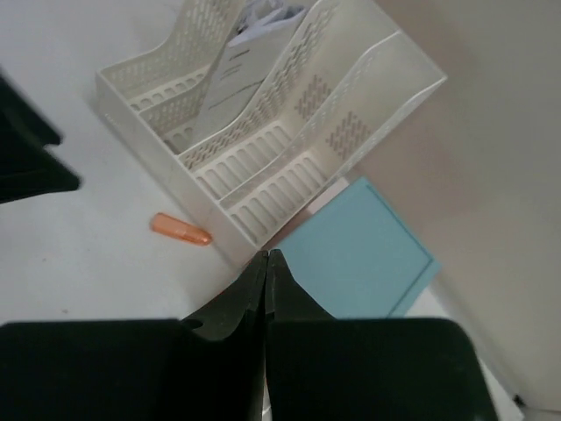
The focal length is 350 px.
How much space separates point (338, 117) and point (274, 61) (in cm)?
15.2

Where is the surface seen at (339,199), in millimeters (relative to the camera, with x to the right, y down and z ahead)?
(73, -17, 442)

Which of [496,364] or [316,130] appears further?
[496,364]

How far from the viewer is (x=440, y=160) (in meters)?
0.52

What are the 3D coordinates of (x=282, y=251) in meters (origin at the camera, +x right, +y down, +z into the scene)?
(0.001, 0.042, 0.384)

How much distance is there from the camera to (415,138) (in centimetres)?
53.6

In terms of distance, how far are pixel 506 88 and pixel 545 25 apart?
7.0cm

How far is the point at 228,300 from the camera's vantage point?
0.09 m

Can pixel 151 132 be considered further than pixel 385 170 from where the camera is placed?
No

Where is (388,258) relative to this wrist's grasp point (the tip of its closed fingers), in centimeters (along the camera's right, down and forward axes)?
(14.0, 3.8, 28.8)

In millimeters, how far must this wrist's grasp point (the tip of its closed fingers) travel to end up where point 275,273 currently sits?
35

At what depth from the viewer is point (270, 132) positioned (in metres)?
0.62

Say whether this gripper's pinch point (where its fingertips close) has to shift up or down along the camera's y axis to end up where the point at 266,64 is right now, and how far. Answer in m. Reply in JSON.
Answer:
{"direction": "up", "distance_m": 0.198}

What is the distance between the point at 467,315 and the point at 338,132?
0.40 metres

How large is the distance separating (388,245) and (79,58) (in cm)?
55.8

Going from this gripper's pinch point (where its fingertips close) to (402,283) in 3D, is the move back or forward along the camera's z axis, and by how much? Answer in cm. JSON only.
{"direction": "forward", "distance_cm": 28.1}

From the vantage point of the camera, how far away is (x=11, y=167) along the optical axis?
25.0cm

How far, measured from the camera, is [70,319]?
410mm

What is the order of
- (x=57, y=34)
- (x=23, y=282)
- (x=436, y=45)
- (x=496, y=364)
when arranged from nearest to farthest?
1. (x=23, y=282)
2. (x=436, y=45)
3. (x=57, y=34)
4. (x=496, y=364)

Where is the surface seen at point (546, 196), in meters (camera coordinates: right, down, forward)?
(0.336, -0.021, 0.435)

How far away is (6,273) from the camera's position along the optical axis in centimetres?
40.4

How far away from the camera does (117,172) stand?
0.50 metres

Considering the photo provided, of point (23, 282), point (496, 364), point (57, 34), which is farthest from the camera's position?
point (496, 364)

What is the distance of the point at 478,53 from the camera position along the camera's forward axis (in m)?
0.42

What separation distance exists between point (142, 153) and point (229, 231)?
17.9 centimetres

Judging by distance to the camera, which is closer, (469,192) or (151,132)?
(151,132)

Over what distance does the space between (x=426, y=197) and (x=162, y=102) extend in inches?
17.08
